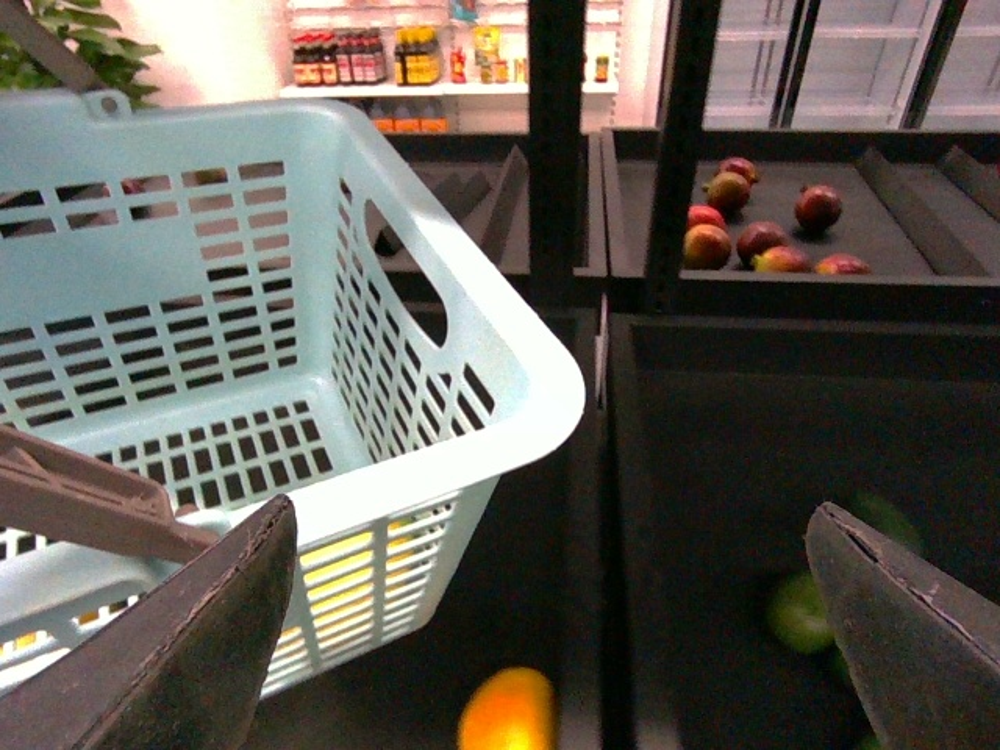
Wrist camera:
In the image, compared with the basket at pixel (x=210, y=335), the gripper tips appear lower.
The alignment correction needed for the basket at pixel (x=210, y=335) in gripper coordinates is 19.9 centimeters left and 10.6 centimeters down.
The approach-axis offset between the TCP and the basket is 28.9 centimeters.
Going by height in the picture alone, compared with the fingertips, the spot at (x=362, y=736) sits lower.
